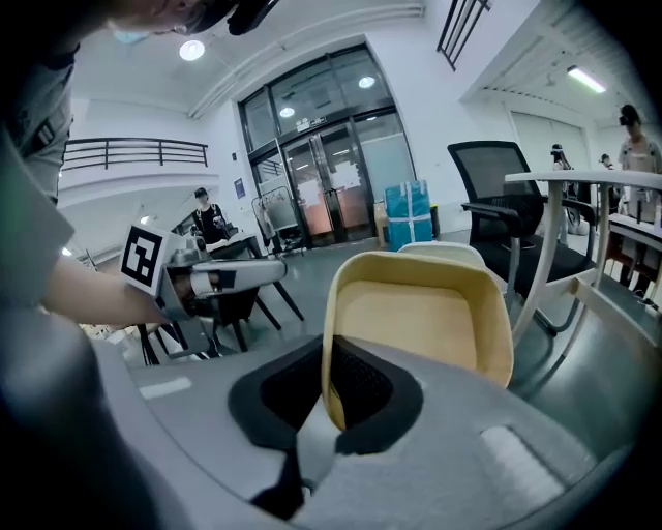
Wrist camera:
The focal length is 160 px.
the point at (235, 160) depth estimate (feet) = 10.0
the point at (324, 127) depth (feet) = 8.4
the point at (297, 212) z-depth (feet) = 10.9
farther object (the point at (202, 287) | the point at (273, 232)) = point at (273, 232)
